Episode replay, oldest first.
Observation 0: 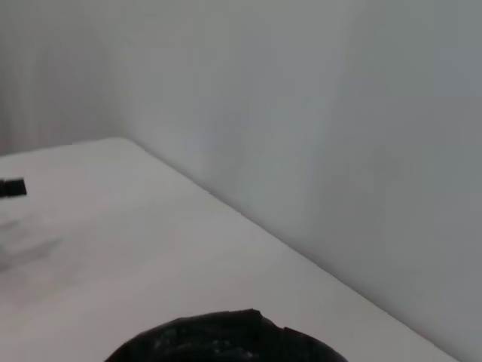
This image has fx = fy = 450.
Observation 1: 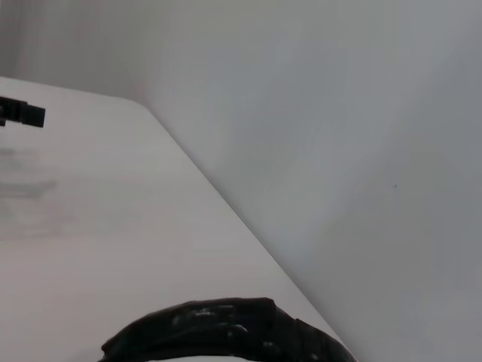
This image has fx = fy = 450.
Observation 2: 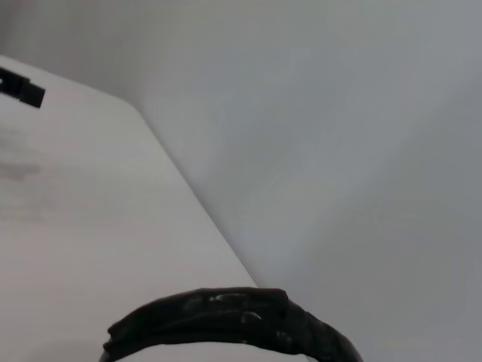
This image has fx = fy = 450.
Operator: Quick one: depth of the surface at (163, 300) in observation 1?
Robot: 39 centimetres
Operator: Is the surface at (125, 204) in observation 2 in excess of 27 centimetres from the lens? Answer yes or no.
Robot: yes
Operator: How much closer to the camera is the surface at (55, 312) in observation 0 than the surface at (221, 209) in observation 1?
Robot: 15 centimetres
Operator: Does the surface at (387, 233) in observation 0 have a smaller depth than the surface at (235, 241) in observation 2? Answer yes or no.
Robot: yes
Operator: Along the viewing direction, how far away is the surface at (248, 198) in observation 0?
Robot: 59 centimetres
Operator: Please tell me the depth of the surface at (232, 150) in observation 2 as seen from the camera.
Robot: 58 centimetres
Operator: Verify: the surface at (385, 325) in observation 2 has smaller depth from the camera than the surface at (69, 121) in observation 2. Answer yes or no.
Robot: yes
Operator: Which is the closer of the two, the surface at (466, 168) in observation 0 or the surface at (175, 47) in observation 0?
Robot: the surface at (466, 168) in observation 0
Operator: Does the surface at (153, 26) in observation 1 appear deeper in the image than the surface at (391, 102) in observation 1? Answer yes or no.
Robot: yes
